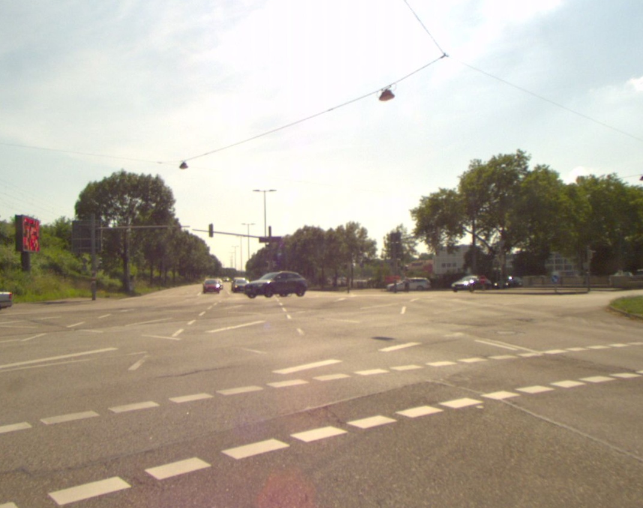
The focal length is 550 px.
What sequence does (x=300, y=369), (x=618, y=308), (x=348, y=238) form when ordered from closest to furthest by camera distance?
(x=300, y=369) < (x=618, y=308) < (x=348, y=238)

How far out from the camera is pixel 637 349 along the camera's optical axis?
11.9 m

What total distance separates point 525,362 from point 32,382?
330 inches

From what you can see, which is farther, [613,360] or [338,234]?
[338,234]

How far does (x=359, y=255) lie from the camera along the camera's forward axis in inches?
3118

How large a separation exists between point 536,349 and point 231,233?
38.7 metres

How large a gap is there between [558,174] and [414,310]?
221 ft

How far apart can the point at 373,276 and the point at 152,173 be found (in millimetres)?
33320

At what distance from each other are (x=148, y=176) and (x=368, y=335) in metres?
47.9

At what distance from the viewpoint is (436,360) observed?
10087mm

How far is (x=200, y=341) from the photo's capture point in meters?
12.7

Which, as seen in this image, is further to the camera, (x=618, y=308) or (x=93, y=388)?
(x=618, y=308)

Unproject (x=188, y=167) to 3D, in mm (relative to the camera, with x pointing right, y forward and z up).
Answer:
(-7773, 31042, 4896)

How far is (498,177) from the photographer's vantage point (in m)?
72.4

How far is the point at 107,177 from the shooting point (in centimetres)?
5511

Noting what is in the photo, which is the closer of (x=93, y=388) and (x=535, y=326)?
(x=93, y=388)

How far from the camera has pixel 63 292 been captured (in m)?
40.0

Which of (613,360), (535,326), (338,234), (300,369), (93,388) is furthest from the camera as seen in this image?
(338,234)

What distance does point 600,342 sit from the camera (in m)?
13.1

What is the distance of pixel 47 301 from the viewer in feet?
117

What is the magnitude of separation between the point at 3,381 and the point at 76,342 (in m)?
4.78

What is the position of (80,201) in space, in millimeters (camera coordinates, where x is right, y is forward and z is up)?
(-25370, 55184, 5353)

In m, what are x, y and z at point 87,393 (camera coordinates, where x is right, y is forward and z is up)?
(-3.29, 7.29, -1.95)
